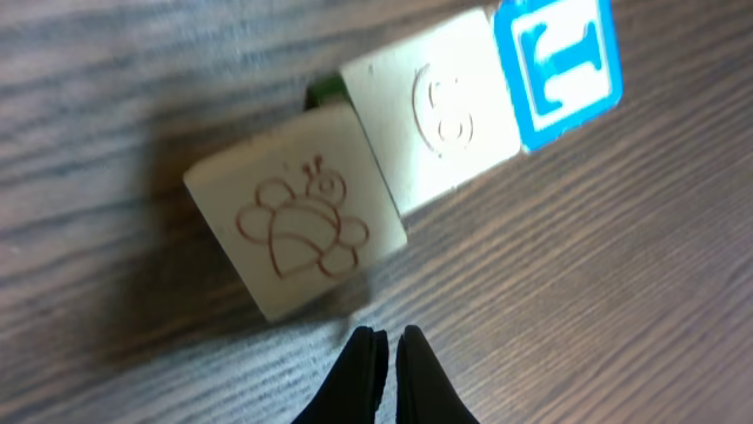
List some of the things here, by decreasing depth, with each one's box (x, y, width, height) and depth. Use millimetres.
- blue letter block: [494, 0, 128, 151], 79 mm
- white wooden block: [341, 7, 179, 207], 71 mm
- white wooden block: [185, 104, 222, 216], 67 mm

